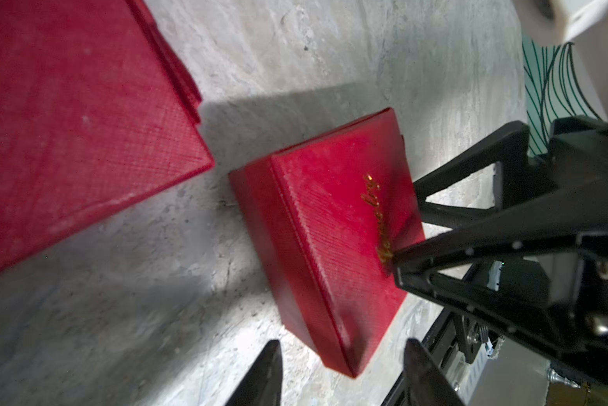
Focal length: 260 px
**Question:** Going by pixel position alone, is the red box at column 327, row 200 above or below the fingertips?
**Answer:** The red box at column 327, row 200 appears above the fingertips in the photo.

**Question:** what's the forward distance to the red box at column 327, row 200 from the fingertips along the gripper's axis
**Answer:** Still 2.7 centimeters.

